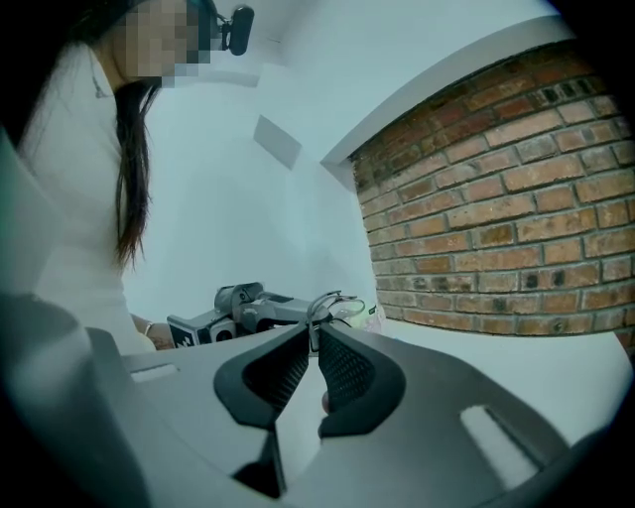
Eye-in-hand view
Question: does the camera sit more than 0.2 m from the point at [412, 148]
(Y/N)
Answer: Y

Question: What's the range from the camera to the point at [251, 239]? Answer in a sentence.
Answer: It's about 0.487 m away.

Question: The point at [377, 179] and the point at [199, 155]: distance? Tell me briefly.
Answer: ~0.699 m

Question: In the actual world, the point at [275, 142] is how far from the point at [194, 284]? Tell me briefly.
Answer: approx 0.618 m

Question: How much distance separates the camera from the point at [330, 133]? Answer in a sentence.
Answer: The depth is 0.446 m.

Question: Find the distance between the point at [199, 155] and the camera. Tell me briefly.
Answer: About 0.437 m.

